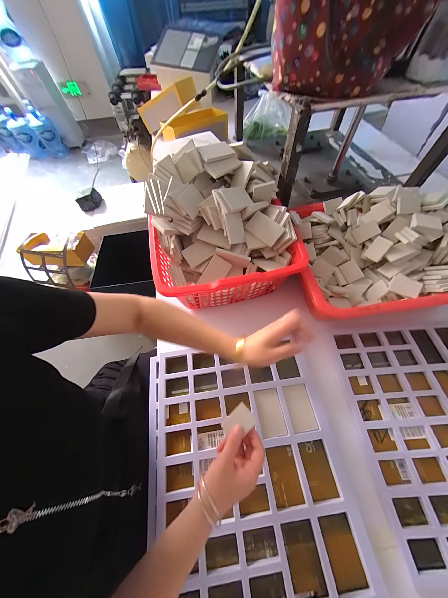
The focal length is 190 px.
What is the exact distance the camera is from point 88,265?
120.2 cm

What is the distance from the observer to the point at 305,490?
359mm

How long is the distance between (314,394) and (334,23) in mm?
696

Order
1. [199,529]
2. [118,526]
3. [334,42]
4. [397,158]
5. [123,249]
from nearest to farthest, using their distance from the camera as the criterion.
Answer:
[199,529]
[118,526]
[334,42]
[397,158]
[123,249]

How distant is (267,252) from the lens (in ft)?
1.66

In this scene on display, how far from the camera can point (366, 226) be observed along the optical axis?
1.610ft

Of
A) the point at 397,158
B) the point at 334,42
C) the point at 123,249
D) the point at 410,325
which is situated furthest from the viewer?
the point at 123,249

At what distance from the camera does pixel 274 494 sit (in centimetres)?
35.2

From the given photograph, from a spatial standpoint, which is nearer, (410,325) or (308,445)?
(308,445)

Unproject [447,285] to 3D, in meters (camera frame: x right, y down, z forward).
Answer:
(0.472, -0.028, 0.409)

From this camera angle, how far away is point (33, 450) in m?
0.30

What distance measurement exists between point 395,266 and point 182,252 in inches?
20.45

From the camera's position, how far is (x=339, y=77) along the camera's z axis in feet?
1.24

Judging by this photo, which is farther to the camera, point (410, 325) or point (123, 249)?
point (123, 249)

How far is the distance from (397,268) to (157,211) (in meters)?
0.58

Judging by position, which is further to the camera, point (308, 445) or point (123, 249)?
point (123, 249)

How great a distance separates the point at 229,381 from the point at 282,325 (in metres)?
0.23

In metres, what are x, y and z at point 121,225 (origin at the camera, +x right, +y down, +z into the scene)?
(-0.666, -0.480, 1.264)

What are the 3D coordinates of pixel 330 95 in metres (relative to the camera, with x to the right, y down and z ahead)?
(0.226, -0.432, 0.411)

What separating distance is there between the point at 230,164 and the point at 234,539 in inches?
30.09

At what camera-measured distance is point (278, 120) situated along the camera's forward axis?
86.1 cm

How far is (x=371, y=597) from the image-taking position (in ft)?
0.96

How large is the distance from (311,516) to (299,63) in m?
0.83
